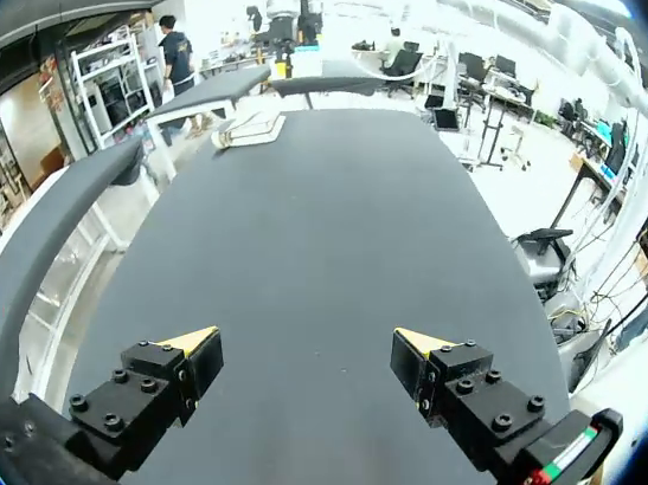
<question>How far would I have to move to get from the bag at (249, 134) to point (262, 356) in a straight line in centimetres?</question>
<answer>The distance is about 57.6 cm.</answer>
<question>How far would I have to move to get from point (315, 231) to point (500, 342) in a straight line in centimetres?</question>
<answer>The distance is about 31.6 cm.</answer>
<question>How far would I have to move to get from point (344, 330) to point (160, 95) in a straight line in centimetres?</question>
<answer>The distance is about 502.0 cm.</answer>
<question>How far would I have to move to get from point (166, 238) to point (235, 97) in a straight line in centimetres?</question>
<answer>The distance is about 128.3 cm.</answer>
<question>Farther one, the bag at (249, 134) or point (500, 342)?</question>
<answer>The bag at (249, 134) lies farther out.</answer>
